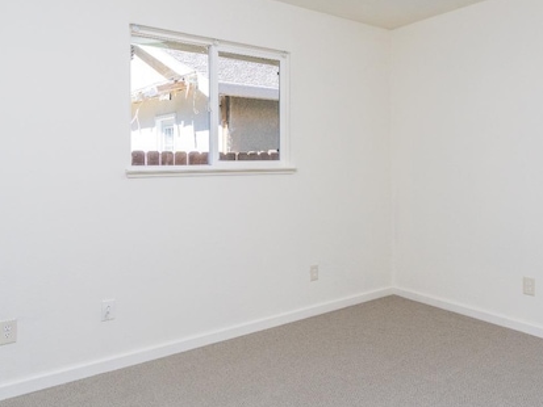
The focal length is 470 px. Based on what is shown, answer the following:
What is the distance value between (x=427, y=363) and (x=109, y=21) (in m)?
2.66

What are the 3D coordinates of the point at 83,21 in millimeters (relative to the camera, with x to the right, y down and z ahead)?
(-1007, -984, 2611)

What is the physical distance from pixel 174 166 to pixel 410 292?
2.28m

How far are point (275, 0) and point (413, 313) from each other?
254 centimetres

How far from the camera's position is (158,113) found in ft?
9.82

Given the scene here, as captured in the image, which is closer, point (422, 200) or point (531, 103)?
point (531, 103)

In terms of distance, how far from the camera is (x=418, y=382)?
8.13ft

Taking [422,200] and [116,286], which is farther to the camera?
[422,200]

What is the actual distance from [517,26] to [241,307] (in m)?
2.69

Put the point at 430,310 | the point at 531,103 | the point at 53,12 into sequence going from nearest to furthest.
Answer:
the point at 53,12 → the point at 531,103 → the point at 430,310

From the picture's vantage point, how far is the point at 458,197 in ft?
11.6

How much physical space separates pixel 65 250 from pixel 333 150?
79.6 inches

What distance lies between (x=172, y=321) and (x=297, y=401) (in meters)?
1.02

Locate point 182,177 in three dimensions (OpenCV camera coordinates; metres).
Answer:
(-0.55, -0.16, 3.00)

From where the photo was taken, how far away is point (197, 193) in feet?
10.0

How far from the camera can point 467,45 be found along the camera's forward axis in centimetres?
339

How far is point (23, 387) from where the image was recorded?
2.53 metres

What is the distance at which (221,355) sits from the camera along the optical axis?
2.95m

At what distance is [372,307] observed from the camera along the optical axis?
12.4 feet

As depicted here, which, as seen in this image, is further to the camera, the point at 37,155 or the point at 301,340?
the point at 301,340

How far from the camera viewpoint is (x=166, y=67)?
9.84ft

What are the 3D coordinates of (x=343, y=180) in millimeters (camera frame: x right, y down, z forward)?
(587, -187, 3777)

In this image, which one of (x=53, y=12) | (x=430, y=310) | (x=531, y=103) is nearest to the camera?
(x=53, y=12)
